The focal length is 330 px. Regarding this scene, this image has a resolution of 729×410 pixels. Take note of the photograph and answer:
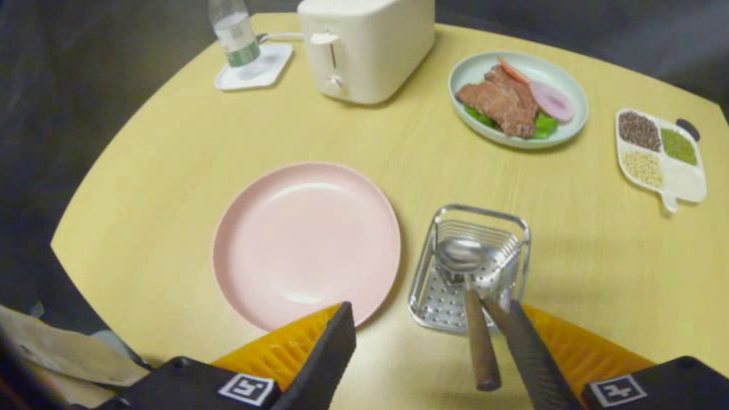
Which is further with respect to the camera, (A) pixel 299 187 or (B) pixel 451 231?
(A) pixel 299 187

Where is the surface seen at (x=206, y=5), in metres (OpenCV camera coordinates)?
(-0.518, -0.627, 0.701)

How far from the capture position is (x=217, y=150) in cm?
44.7

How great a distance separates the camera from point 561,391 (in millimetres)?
65

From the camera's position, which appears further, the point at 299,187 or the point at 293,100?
the point at 293,100

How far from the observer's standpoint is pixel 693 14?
0.838 ft

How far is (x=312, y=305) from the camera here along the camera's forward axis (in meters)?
0.31

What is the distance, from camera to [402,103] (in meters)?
0.44

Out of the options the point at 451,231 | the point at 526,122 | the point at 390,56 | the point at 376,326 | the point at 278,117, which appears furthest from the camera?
the point at 278,117

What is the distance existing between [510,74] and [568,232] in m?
0.27

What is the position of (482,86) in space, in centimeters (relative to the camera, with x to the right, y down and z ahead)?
(15.5, -18.6, 39.9)

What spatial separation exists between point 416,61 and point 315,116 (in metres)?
0.18

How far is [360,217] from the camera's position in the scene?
0.35 m

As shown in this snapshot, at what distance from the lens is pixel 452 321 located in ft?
0.90

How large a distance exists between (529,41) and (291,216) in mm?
563

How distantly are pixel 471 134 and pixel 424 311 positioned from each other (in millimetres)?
258

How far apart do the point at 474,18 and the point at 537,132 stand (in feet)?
1.41

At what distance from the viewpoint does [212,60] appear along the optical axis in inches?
23.71

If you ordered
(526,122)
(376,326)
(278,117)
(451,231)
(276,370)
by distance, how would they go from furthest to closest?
(278,117) > (526,122) > (376,326) > (451,231) > (276,370)

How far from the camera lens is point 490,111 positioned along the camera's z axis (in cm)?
36.5

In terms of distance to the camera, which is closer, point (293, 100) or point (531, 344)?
point (531, 344)

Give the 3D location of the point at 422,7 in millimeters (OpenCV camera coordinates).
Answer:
(67, -328, 391)

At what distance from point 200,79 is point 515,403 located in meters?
0.77
